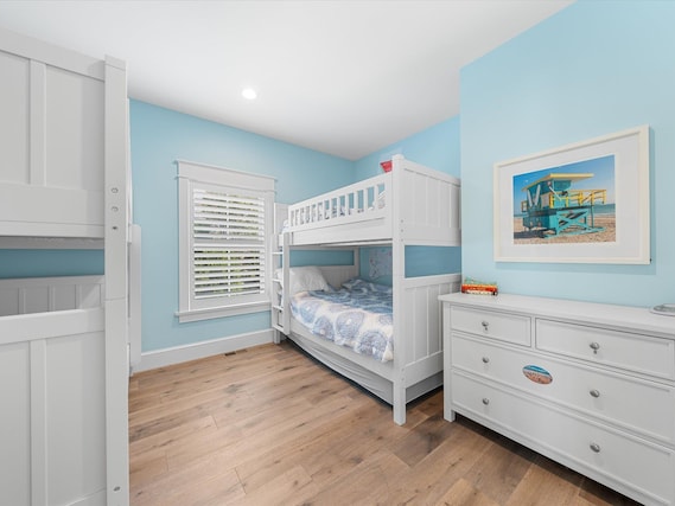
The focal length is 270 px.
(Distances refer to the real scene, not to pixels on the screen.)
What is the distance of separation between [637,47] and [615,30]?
0.17 metres

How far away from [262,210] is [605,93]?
9.89ft

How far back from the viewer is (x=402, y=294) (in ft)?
5.85

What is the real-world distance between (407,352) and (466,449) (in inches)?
22.9

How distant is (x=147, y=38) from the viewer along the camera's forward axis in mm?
1812

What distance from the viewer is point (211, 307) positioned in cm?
289

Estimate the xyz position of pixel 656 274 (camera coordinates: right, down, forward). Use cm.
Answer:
(160, 11, 140)

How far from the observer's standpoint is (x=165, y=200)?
8.75 feet

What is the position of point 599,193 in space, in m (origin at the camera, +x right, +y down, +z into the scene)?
(1.47, -0.33, 1.56)

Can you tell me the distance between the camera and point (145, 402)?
197 cm

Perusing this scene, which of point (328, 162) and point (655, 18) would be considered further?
point (328, 162)

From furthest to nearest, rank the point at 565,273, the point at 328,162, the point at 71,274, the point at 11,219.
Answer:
the point at 328,162, the point at 71,274, the point at 565,273, the point at 11,219

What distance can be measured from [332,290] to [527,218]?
2195mm

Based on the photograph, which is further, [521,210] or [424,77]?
[424,77]

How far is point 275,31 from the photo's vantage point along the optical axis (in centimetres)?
178

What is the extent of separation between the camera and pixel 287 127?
3101 mm

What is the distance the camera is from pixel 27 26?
1.70 m

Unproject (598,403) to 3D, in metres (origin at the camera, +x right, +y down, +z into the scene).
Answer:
(1.16, 0.67, 1.24)

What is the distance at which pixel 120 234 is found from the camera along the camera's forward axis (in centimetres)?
83

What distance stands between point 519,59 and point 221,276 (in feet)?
10.5

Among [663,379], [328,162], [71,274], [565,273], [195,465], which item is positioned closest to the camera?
[663,379]

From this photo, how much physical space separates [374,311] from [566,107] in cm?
185

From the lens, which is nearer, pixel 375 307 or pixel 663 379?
pixel 663 379
